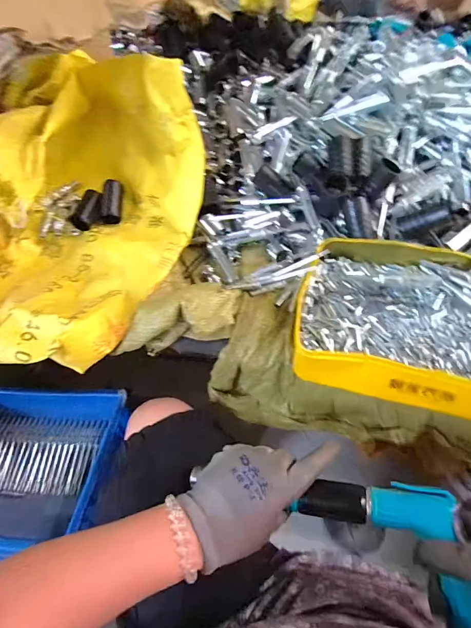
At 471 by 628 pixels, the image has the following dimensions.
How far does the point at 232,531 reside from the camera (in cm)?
30.7

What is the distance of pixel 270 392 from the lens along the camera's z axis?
47.4 cm

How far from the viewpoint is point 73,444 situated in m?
0.667

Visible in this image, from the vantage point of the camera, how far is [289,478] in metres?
0.328

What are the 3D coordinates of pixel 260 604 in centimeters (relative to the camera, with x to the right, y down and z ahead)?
(2.8, 31.8, 38.9)

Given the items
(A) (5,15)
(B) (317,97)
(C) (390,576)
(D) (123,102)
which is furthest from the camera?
(B) (317,97)

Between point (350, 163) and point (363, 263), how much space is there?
0.141 meters

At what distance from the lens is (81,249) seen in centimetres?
54.7

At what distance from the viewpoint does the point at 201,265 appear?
524 mm

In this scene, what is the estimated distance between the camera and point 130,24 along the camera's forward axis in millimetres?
739

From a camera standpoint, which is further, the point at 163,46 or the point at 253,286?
the point at 163,46

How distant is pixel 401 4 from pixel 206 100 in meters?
1.024

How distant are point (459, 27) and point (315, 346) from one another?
966 millimetres

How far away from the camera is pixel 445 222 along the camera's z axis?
46.4cm

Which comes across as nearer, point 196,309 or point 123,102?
point 196,309

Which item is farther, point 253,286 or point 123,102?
point 123,102

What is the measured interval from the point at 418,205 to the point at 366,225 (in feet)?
0.334

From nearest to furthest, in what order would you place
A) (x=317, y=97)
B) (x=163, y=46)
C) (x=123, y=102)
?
1. (x=123, y=102)
2. (x=317, y=97)
3. (x=163, y=46)

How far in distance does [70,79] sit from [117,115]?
0.270ft

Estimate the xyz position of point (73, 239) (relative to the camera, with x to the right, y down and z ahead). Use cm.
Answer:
(-25.7, -11.8, 56.3)

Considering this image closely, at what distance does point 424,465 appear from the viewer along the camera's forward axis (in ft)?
2.913

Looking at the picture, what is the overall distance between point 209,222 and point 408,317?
30.2 cm

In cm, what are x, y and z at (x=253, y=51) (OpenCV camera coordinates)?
(3.9, -57.7, 78.1)
